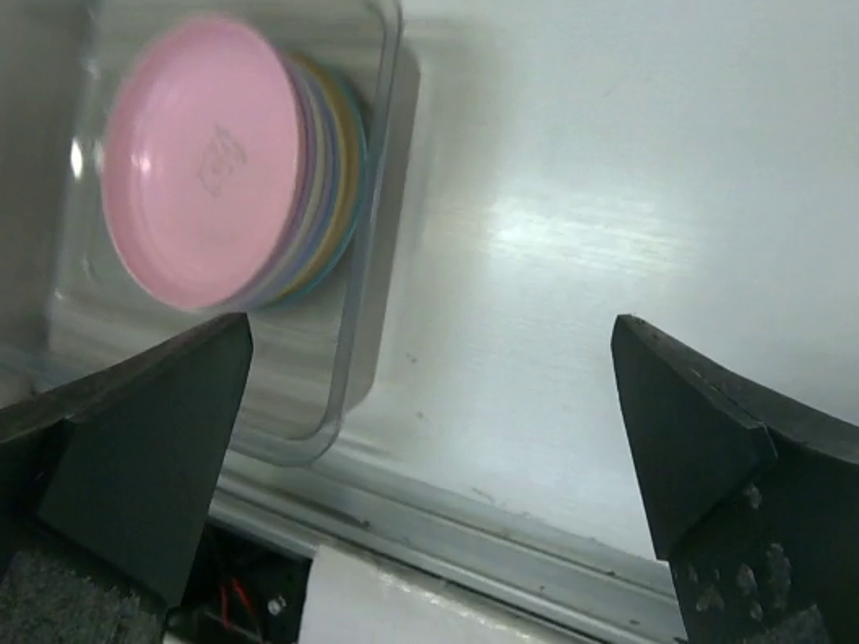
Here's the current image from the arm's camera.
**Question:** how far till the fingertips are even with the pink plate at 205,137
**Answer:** about 10.8 inches

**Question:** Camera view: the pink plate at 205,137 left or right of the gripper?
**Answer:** left

